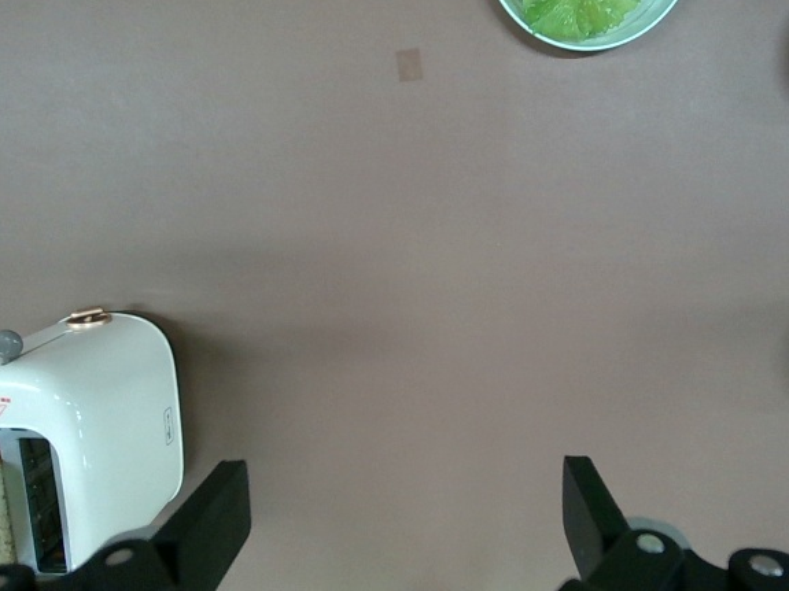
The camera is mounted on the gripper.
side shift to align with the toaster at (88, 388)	left 0.294 m
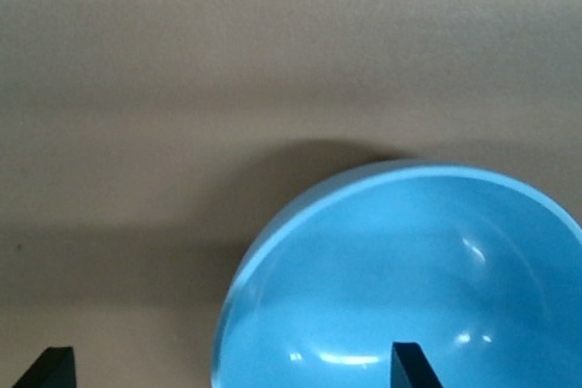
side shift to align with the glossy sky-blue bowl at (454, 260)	right 0.084 m
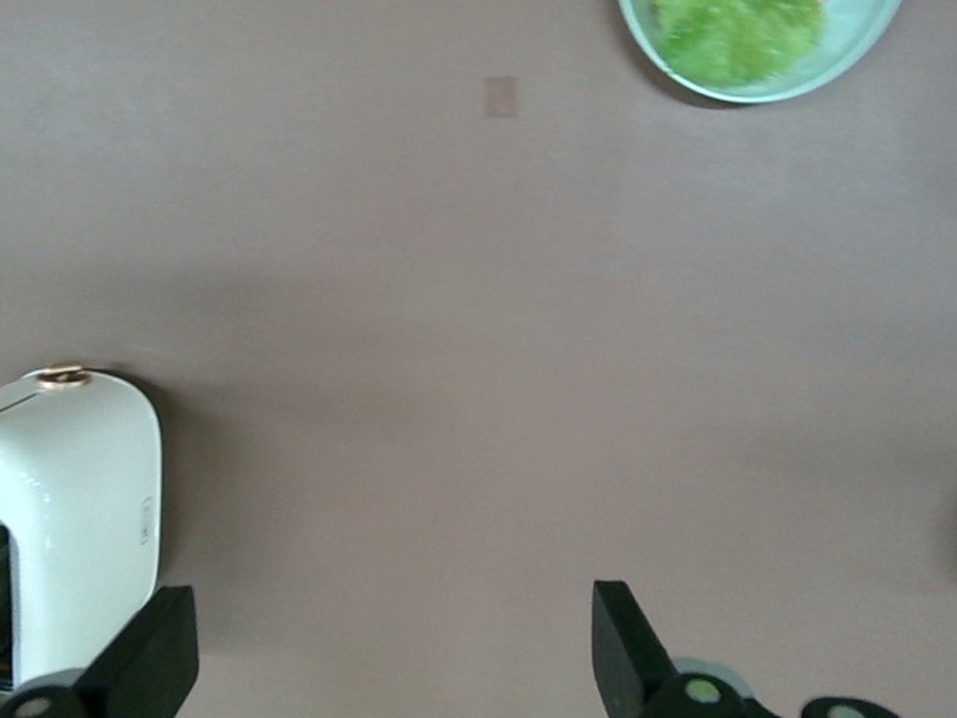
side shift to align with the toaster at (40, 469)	left 0.254 m
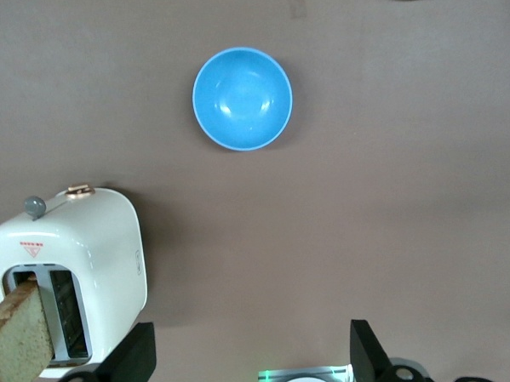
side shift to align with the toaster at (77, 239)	left 0.222 m
